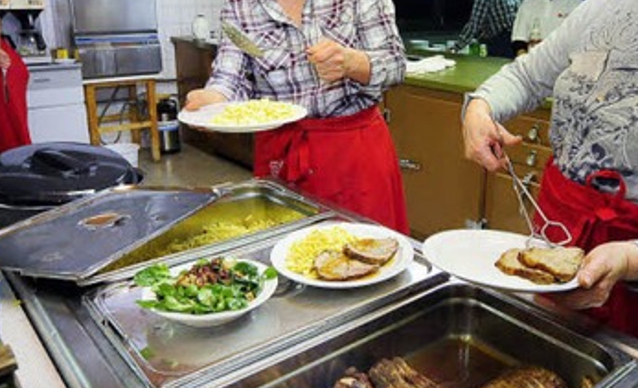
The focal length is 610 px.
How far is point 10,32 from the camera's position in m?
4.97

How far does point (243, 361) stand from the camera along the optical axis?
0.95 meters

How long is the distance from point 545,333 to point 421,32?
4027mm

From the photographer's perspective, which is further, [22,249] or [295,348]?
[22,249]

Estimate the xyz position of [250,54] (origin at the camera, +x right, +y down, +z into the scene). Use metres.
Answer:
(-0.21, -0.43, 1.90)

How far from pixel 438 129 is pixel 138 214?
7.48 ft

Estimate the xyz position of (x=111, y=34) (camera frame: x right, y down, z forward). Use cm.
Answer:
(-178, -138, 540)

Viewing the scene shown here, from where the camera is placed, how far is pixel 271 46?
1.92m

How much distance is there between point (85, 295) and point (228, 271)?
265 mm

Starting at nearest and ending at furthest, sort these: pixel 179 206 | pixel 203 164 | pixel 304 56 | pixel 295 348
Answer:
pixel 295 348, pixel 179 206, pixel 304 56, pixel 203 164

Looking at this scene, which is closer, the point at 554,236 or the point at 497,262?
the point at 497,262

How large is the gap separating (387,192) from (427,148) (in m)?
1.57

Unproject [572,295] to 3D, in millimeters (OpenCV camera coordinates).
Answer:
(440, 175, 1036)

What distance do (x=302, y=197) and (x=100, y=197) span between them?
497 mm

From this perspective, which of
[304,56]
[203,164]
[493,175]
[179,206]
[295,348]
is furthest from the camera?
[203,164]

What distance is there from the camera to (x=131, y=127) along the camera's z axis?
5618 mm

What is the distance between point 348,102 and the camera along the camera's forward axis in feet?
6.24

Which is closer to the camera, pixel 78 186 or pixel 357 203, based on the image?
pixel 78 186

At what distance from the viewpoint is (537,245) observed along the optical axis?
114 centimetres

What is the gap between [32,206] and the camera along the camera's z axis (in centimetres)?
157

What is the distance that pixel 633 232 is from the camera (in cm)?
114

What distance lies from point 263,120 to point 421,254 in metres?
0.59

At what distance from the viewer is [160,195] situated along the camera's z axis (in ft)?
5.05
